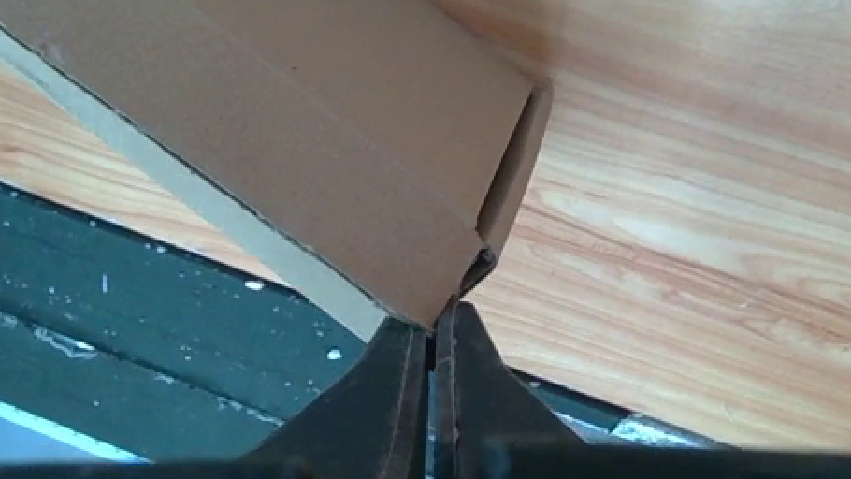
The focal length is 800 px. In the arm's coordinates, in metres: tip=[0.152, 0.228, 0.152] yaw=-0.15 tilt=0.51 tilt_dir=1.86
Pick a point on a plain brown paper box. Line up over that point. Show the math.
Plain brown paper box: at (275, 77)
Spot straight below the gripper: (513, 111)
Gap right in the image: about -0.025 m
Gap up in the image: about 0.042 m
Image right, in the arm's axes = (cos(yaw), sin(yaw)) = (cos(-0.15), sin(-0.15)) = (0.989, -0.149)
Image up, in the arm's axes = (-sin(yaw), cos(yaw)) = (0.149, 0.989)
Move = gap right * image right + gap up * image up = -0.025 * (0.989, -0.149) + 0.042 * (0.149, 0.989) = (-0.018, 0.045) m
Goal = tip + move = (0.152, 0.228) + (-0.018, 0.045) = (0.134, 0.273) m
Length of the move = sqrt((-0.018)^2 + 0.045^2) = 0.048 m
Lined up before moving (within 0.02 m)? 0.048 >= 0.02, so no
